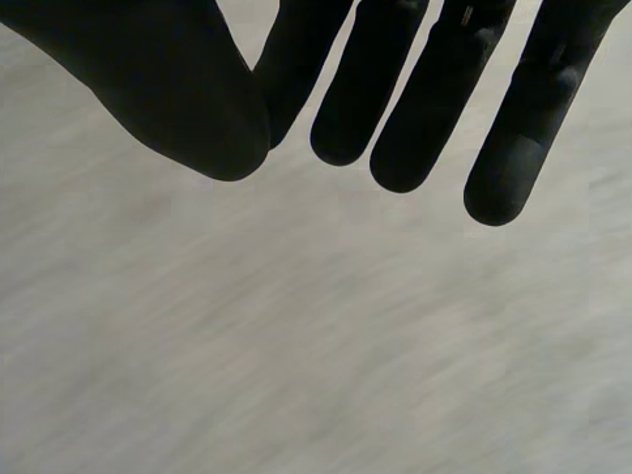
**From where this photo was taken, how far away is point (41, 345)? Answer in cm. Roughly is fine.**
47

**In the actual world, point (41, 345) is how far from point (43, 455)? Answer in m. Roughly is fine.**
0.09

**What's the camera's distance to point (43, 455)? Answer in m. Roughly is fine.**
0.46

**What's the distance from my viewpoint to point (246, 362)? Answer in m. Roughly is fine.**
0.50

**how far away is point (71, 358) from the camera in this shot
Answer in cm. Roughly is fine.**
47

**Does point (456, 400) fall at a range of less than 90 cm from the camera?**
Yes

